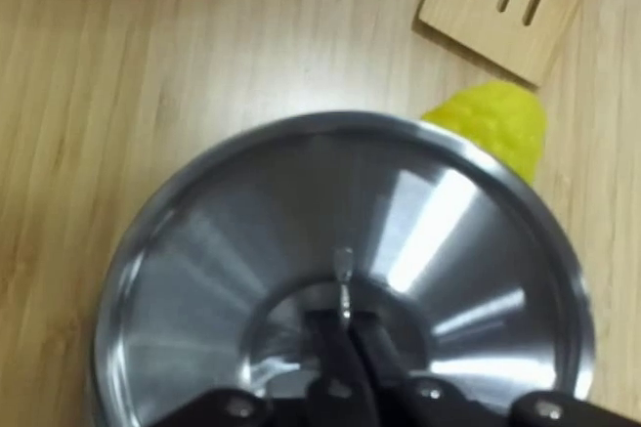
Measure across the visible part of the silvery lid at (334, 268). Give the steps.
Physical size: about 11.1 cm
Opposite edges: (102, 290), (570, 247)
Size in pixels = sqrt((570 - 102)^2 + (290 - 247)^2) = 470 px
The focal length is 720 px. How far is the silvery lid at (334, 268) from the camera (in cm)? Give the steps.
Distance = focal length * physical size / size in pixels = 720 * 11.1 / 470 = 17.0 cm
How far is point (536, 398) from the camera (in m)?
0.123
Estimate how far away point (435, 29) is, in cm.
28.7
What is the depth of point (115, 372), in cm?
16.9
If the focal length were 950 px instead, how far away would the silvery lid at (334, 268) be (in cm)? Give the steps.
Distance = focal length * physical size / size in pixels = 950 * 11.1 / 470 = 22.4 cm
